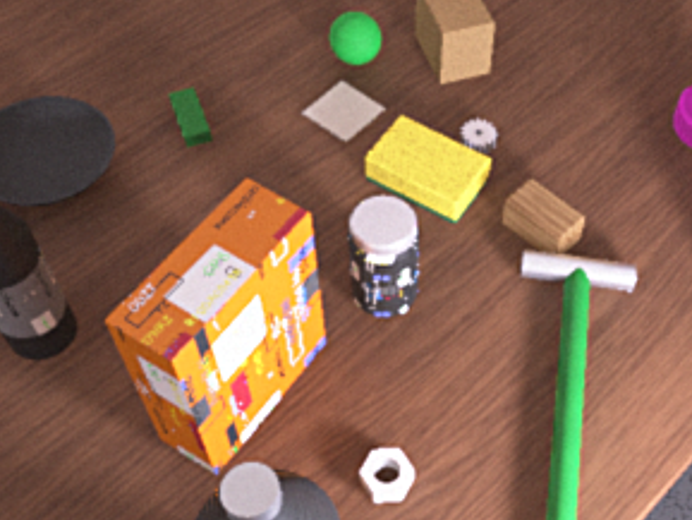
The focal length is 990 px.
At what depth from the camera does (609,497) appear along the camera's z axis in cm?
83.4

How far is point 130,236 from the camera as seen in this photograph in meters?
1.013

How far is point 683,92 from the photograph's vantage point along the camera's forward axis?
3.474 ft

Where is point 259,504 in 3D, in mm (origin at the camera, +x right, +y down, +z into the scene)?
(-44, 126, 524)

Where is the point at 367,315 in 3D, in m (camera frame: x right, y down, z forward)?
(0.021, 0.052, 0.950)

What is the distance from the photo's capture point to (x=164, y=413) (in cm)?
81.7

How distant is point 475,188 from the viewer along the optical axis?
1008 mm

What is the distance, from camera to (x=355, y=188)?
40.85 inches

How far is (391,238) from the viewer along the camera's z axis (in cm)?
85.8

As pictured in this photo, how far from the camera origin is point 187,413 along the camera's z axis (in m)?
0.776

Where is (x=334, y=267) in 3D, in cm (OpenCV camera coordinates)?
(-1.0, 0.7, 98.3)

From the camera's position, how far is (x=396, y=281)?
2.933 feet
